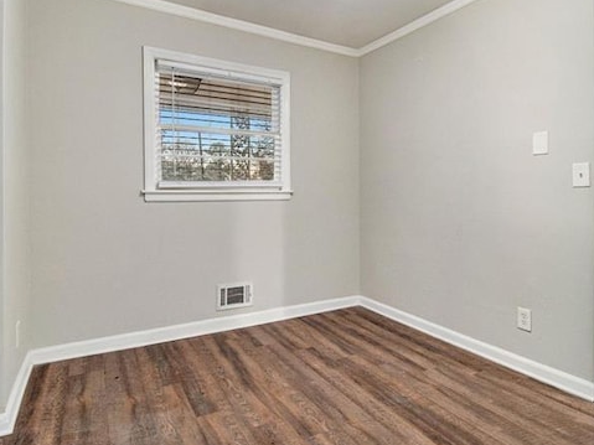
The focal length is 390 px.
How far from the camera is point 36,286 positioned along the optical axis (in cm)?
250

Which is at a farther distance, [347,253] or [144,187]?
[347,253]

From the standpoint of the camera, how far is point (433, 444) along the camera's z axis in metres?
1.72

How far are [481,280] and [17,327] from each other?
2.78 meters

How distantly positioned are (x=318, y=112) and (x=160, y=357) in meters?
2.35

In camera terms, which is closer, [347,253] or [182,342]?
[182,342]

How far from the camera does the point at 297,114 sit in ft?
11.2

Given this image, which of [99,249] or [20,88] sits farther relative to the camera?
[99,249]

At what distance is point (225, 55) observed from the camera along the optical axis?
120 inches

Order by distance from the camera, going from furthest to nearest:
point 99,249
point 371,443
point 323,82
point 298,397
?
1. point 323,82
2. point 99,249
3. point 298,397
4. point 371,443

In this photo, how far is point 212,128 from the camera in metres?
3.10

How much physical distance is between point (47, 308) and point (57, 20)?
1825mm

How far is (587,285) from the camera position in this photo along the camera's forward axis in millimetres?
2064

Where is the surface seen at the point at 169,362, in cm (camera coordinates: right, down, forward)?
(-82, 90, 256)

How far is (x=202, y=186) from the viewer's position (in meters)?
3.03

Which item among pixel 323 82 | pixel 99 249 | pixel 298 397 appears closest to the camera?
pixel 298 397

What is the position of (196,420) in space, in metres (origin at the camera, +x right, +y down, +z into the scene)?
(-0.48, 0.95, 1.92)

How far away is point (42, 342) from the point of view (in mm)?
2538

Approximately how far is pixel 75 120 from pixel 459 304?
2890 mm

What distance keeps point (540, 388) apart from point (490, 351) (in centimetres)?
40

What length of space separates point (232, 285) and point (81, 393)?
1264mm

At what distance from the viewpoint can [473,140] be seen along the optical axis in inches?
104

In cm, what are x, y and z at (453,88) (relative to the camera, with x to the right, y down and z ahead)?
(112, -96, 276)
